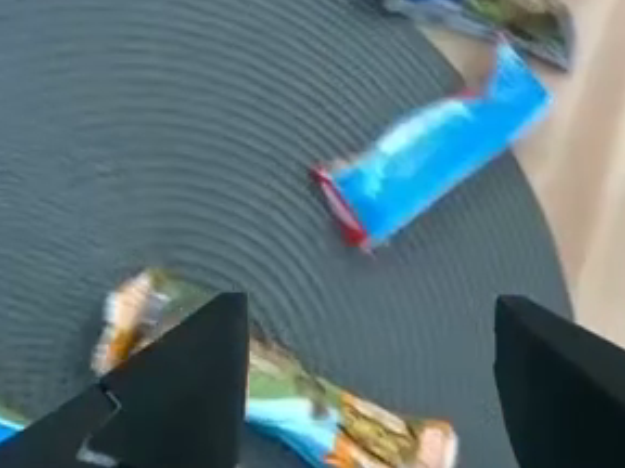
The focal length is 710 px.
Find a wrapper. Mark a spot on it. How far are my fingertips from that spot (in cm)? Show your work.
Where the fingertips would meet: at (373, 323), depth ~ 11.0 cm
Wrapper: at (443, 141), depth ~ 27.5 cm
Forward = object depth - fingertip depth = 27.5 - 11.0 = 16.5 cm
Right of the fingertips ~ 4.3 cm
Down from the fingertips ~ -4.2 cm
Total distance = sqrt(forward**2 + right**2 + down**2) = sqrt(16.5**2 + 4.3**2 + (-4.2)**2) = 17.6 cm
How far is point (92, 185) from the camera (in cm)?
22.7
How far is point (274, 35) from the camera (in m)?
0.274
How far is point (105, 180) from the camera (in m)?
0.229
